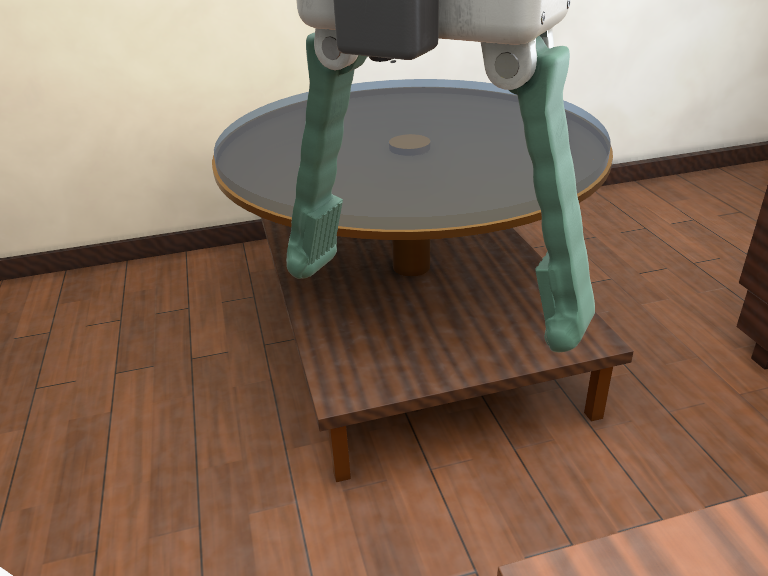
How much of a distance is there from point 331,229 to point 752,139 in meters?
3.671

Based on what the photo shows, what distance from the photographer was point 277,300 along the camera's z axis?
8.092 feet

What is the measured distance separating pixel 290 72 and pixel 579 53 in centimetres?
127.2

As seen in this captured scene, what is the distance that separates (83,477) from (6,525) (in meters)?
0.202

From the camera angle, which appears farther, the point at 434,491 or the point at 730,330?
the point at 730,330

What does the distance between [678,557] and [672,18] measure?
288.4 cm

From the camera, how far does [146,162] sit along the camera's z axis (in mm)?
2595

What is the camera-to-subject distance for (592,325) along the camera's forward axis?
1.828 meters

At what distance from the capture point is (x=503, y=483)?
170.2 centimetres

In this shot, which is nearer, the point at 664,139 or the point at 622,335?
the point at 622,335

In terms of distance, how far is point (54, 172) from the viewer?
2521mm

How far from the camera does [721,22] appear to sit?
299.6 centimetres

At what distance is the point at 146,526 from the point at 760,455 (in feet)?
5.229

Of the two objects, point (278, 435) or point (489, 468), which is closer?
point (489, 468)

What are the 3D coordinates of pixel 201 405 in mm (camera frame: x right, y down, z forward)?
(-550, 354, 1993)

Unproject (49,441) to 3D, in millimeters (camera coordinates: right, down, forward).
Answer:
(-955, 438, 1887)

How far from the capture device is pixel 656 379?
2019 mm

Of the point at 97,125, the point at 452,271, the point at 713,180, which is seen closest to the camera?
the point at 452,271

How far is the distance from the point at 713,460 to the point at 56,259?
2.453m

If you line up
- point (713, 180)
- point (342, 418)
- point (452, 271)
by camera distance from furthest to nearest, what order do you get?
point (713, 180) → point (452, 271) → point (342, 418)

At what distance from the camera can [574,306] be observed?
0.278 meters

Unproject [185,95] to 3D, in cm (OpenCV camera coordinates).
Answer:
(-75.3, -73.0, 250.7)

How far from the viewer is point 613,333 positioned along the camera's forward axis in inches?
70.62
